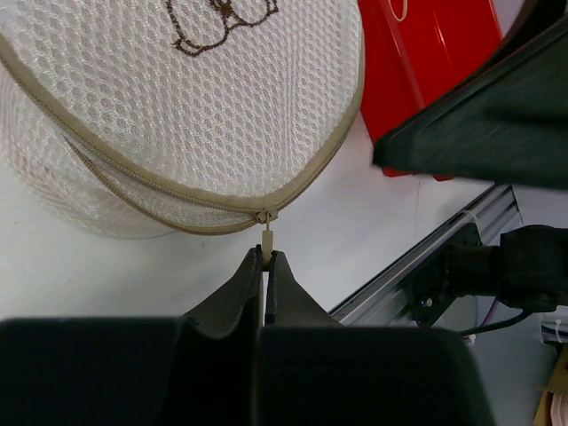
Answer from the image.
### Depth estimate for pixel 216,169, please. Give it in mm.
136mm or so.

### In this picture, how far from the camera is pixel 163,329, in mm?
Estimated at 33mm.

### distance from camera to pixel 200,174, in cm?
I'd estimate 13.4cm.

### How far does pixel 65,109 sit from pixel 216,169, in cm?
I get 5.4cm.

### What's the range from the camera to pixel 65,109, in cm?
Close to 11.2cm.

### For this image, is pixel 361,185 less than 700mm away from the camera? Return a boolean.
true

